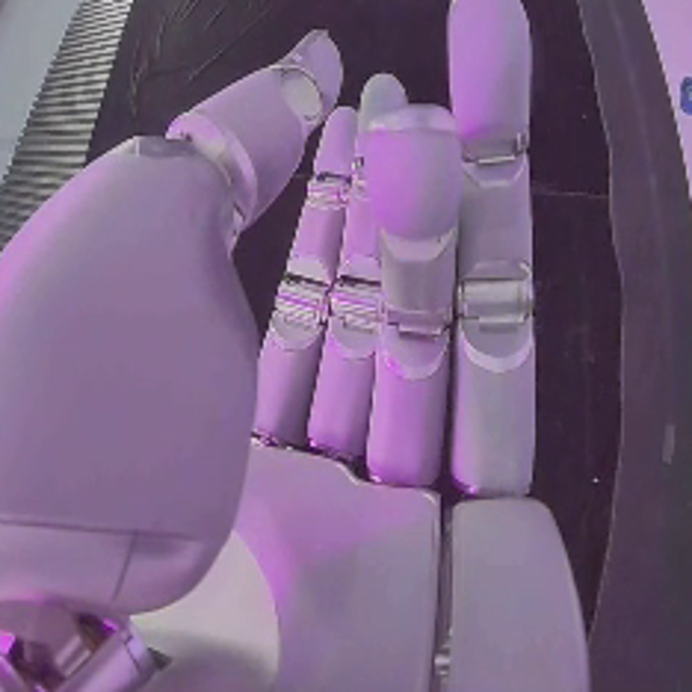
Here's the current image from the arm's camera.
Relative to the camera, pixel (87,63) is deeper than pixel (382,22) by 25.0 centimeters.
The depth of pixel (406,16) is 83.6 centimeters.
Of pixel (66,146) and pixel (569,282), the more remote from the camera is pixel (66,146).
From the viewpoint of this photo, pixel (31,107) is 124.5 centimeters away.
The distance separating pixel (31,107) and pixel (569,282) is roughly 201.8 centimeters.
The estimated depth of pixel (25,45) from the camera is 121.0 centimeters.
